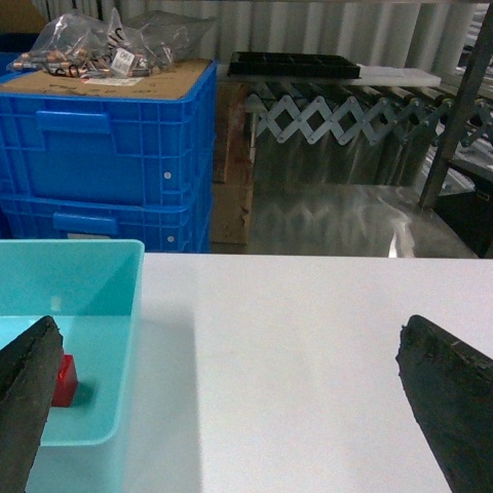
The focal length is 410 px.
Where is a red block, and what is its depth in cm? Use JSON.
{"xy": [66, 381], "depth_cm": 36.1}
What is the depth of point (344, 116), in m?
1.420
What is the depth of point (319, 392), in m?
0.400
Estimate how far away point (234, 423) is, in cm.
36.9
